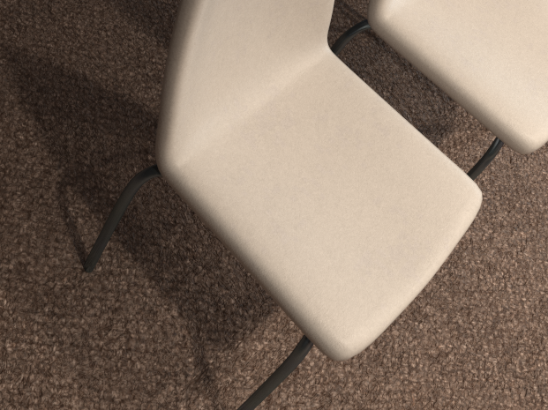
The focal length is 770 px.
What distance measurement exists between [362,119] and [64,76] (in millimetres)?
772

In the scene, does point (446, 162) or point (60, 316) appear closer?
point (446, 162)

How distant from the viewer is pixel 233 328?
1670 mm

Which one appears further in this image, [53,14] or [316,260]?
[53,14]

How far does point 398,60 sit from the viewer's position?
7.13ft

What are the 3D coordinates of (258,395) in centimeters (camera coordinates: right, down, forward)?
(-3, 32, 140)

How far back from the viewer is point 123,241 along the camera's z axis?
1.67 metres

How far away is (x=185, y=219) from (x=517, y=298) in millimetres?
823

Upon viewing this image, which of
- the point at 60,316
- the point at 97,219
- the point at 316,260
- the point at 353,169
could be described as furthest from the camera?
the point at 97,219

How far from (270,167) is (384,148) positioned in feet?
0.74

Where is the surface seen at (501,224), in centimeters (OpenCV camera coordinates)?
(58, 5, 203)

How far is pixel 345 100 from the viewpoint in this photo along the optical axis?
142cm

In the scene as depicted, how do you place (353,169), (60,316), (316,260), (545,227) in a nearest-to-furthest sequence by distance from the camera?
1. (316,260)
2. (353,169)
3. (60,316)
4. (545,227)

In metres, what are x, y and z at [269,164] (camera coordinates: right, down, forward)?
(-0.01, -0.07, 1.32)

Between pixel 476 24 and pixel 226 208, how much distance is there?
0.78m

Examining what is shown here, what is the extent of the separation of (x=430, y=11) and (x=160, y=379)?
929 millimetres

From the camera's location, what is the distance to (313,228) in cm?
129

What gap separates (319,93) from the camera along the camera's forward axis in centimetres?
142

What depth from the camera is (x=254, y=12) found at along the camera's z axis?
49.4 inches

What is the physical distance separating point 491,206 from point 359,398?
65 centimetres

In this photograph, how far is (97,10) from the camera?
191cm

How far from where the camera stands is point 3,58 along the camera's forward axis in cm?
176

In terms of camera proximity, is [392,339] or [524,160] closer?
[392,339]
